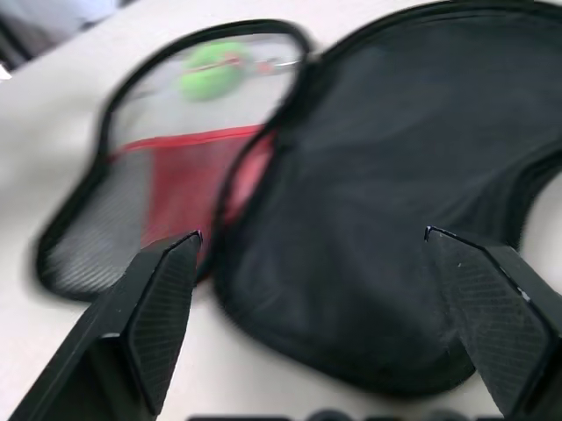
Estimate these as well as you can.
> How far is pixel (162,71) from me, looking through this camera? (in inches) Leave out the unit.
12.9
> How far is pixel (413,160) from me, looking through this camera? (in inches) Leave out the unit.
7.0
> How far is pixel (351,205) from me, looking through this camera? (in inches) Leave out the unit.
6.6
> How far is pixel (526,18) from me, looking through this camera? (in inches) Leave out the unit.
8.9
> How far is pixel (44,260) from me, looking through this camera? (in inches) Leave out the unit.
7.9
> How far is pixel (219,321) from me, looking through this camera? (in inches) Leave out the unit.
5.8
